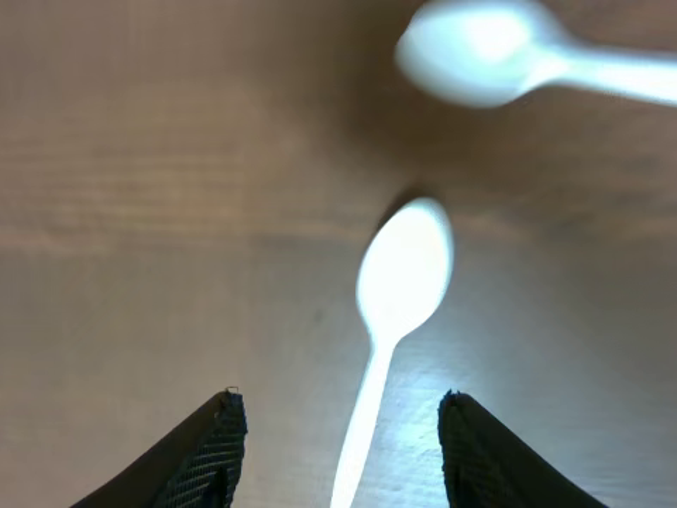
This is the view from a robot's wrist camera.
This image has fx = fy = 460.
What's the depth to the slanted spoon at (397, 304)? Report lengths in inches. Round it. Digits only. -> 9
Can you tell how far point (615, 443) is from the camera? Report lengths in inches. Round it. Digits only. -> 8
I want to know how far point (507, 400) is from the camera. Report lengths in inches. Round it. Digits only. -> 8
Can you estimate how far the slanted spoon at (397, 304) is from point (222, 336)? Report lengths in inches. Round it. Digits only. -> 4
